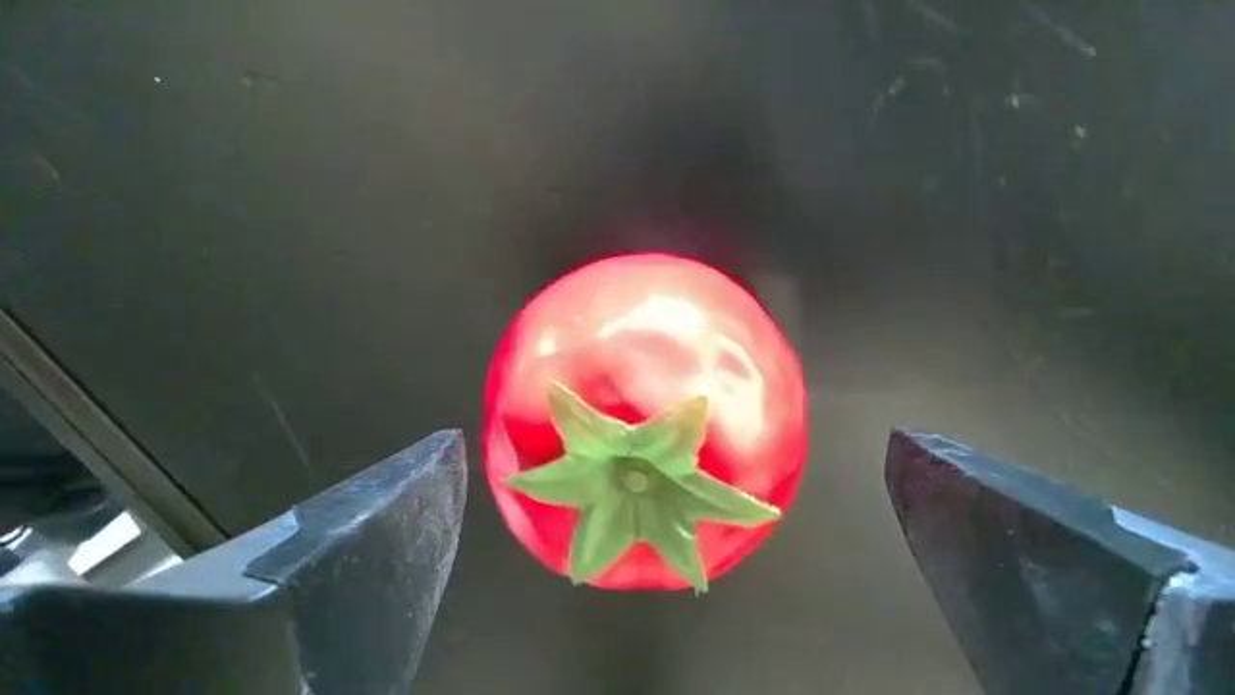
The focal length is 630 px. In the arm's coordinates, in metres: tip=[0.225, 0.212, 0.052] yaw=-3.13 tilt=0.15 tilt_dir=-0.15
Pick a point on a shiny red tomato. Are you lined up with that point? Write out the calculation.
Shiny red tomato: pixel (647, 419)
Where the gripper would land: (686, 456)
Offset right in the picture ≈ -0.007 m
Offset up in the picture ≈ 0.006 m
Picture right, in the arm's axes = (cos(yaw), sin(yaw)) = (cos(-3.13), sin(-3.13)) = (-1.000, -0.012)
Picture up, in the arm's axes = (-sin(yaw), cos(yaw)) = (0.012, -1.000)
Move = offset right · picture right + offset up · picture up = -0.007 · (-1.000, -0.012) + 0.006 · (0.012, -1.000) = (0.007, -0.006) m
New position = tip + move = (0.225, 0.212) + (0.007, -0.006) = (0.232, 0.206) m
Distance to move = √(0.007² + (-0.006)²) = 0.009 m
Lined up (within 0.02 m)? 0.009 < 0.02, so yes
